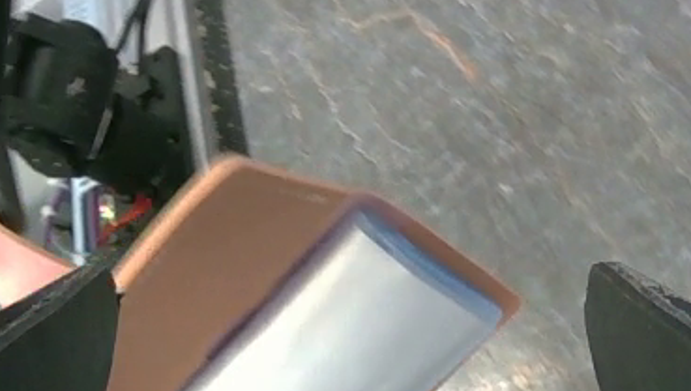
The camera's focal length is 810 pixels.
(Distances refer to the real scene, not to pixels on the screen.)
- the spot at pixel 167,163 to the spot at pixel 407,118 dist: 184 mm
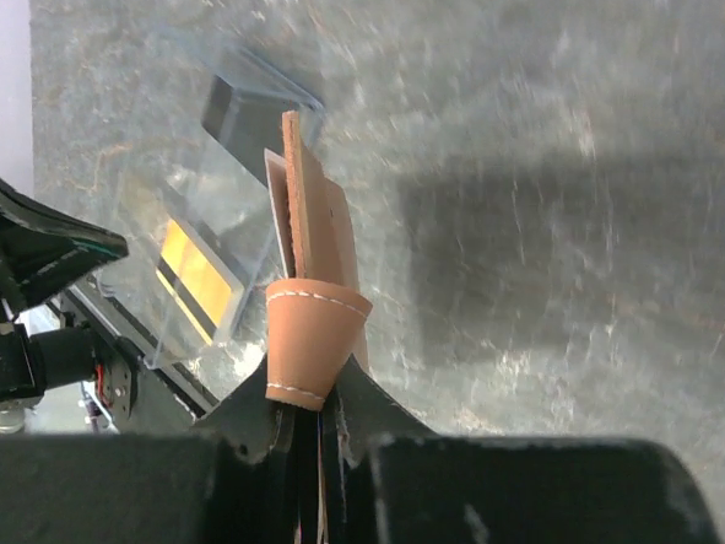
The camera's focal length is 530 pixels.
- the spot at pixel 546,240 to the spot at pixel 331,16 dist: 168 mm
